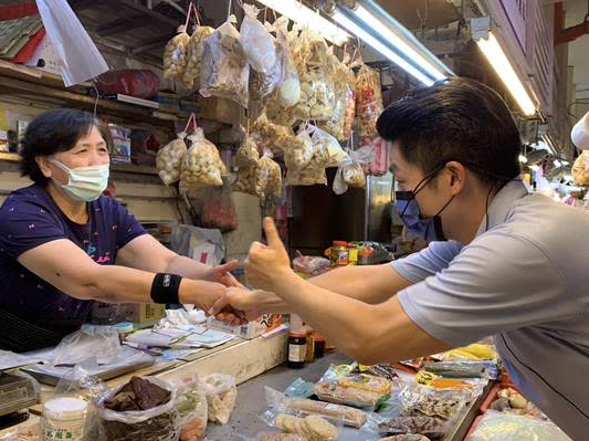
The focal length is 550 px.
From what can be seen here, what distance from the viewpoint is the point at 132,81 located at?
3.94 metres

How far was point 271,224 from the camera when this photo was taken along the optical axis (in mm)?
1431

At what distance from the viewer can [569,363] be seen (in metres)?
1.22

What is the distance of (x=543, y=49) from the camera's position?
4.81 metres

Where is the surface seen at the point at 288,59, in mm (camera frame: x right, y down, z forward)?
(-30, -848, 2901)

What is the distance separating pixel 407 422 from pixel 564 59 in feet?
25.9

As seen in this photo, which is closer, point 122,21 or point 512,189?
point 512,189

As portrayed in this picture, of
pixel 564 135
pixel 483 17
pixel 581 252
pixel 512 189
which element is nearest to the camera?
pixel 581 252

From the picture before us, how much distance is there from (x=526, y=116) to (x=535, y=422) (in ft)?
13.8

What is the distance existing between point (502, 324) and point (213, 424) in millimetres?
1100

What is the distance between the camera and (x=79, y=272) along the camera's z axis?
1.79 metres

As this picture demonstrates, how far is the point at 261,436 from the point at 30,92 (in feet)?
9.38

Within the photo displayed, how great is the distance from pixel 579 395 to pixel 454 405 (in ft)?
2.92

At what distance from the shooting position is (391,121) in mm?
1379

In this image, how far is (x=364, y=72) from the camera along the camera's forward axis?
151 inches

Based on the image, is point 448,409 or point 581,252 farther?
point 448,409

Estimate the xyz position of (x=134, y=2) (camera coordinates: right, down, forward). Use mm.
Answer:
(-1127, -1528, 3863)

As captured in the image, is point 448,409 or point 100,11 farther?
point 100,11

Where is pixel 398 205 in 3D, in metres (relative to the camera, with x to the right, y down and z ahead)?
(0.30, -0.04, 1.57)

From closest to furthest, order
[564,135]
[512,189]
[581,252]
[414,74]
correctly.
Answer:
[581,252], [512,189], [414,74], [564,135]

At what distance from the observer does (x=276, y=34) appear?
9.41 feet

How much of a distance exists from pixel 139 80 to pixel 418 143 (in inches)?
123

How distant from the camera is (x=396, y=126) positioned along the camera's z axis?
1.38 meters
